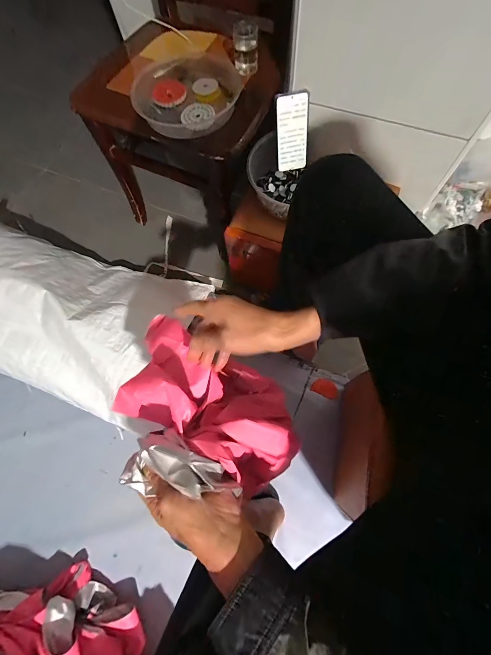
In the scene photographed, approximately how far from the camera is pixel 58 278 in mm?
786

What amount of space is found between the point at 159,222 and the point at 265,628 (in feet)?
3.50

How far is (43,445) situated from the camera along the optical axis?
2.712 feet

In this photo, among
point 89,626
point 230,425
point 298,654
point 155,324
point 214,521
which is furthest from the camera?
point 89,626

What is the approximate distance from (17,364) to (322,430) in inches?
32.01

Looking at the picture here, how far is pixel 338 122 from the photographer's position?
0.67m

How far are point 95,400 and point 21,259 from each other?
1.371 feet

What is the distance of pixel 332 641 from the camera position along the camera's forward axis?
0.26 metres

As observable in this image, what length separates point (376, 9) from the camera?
51.9cm

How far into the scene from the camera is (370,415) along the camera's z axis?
818mm

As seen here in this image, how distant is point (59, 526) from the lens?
75.2 centimetres

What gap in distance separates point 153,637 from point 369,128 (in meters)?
1.22

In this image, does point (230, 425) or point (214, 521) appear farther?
point (230, 425)

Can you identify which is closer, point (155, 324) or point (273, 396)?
point (155, 324)

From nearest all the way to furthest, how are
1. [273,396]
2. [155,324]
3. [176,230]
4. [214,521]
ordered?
[214,521] → [155,324] → [273,396] → [176,230]

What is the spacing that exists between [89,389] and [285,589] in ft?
2.25

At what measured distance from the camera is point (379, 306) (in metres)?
0.41

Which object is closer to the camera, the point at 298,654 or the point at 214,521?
the point at 298,654

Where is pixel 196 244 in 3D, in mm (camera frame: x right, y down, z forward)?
(-172, -289, 1032)

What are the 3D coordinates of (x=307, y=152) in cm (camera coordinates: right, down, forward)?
(15.5, -43.6, 73.9)

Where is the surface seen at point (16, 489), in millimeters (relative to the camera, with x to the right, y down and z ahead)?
(-609, 431, 789)

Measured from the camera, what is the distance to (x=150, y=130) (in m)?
0.63

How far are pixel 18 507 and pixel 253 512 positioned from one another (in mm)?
619
